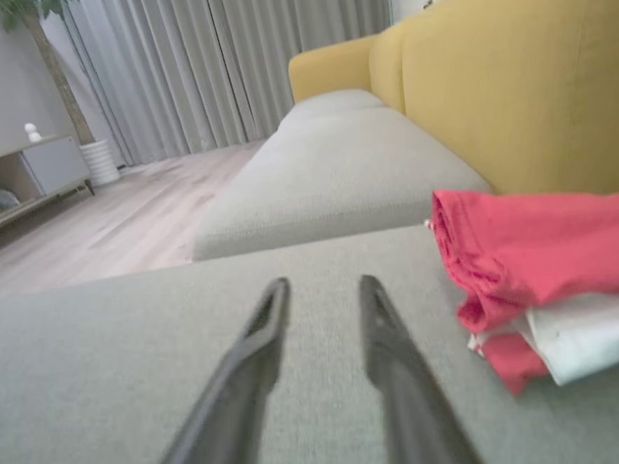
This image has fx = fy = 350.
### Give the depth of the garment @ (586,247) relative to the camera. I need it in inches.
Looks like 7 in.

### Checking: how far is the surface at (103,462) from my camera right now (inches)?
About 7 in from the camera.

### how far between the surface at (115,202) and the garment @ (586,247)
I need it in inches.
They're about 107 in apart.

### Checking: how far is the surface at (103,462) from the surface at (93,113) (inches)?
About 160 in, straight-line.

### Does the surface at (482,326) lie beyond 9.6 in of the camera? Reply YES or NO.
NO

